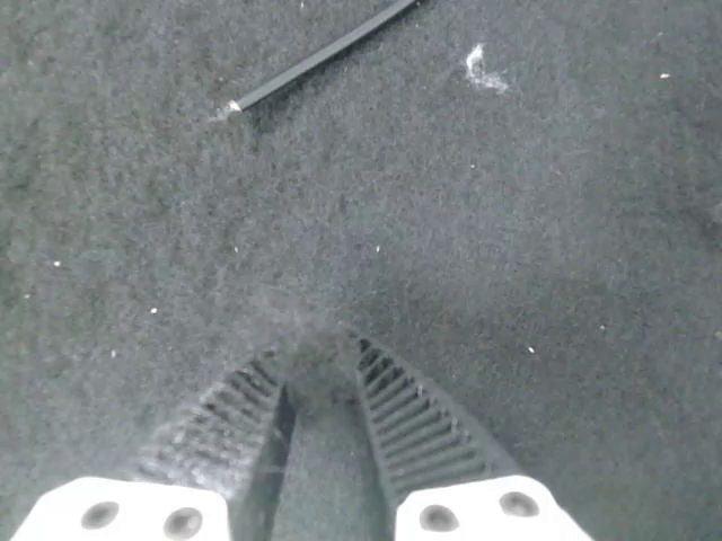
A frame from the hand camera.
Input: Find the real distance, not the image one, between the surface at (342, 142) and the surface at (715, 354). Answer in m. Answer in JSON.
Output: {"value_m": 0.112}
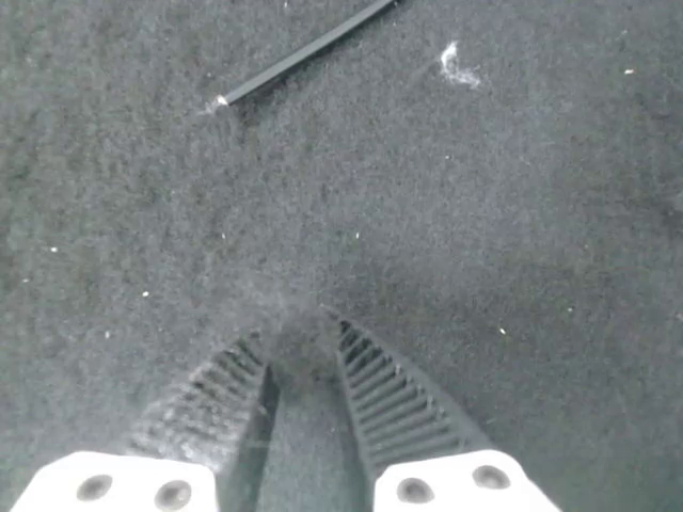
Input: Find the real distance, not the image one, between the surface at (303, 241) and the surface at (539, 192). Answer in m. Answer in JSON.
Output: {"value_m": 0.066}
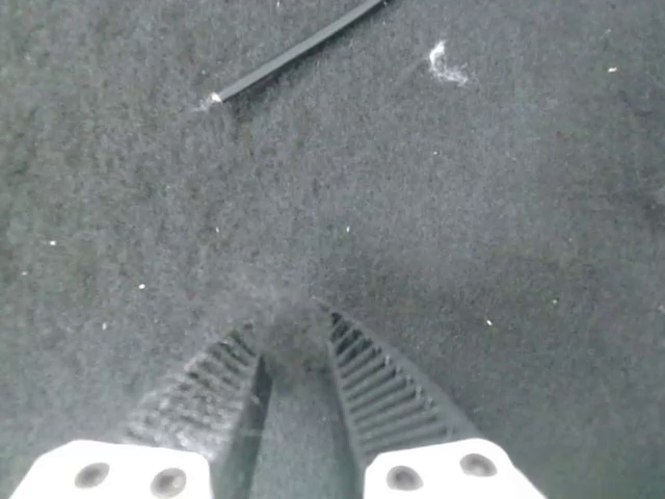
Input: Find the real distance, not the image one, between the surface at (280, 154) and the surface at (186, 233). Answer in m. Answer in JSON.
Output: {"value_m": 0.035}
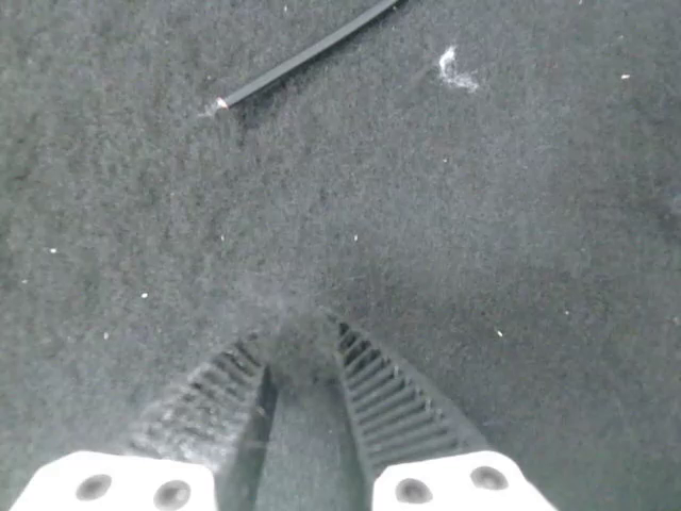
Input: Find the real distance, not the image one, between the surface at (127, 418) and the surface at (427, 172). Answer in m. Answer in JSON.
Output: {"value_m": 0.105}
